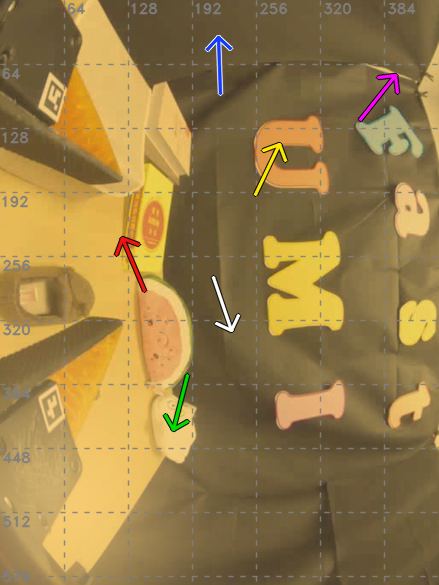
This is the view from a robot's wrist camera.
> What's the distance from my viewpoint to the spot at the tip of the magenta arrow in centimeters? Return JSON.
{"result_cm": 74.0}
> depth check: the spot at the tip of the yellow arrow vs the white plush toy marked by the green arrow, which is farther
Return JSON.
{"result": "spot at the tip of the yellow arrow"}
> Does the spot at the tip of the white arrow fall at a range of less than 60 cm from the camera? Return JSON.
{"result": false}
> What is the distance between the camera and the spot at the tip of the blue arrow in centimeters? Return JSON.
{"result_cm": 71.4}
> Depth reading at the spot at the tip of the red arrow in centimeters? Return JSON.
{"result_cm": 60.3}
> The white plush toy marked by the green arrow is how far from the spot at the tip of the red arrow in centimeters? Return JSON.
{"result_cm": 51.4}
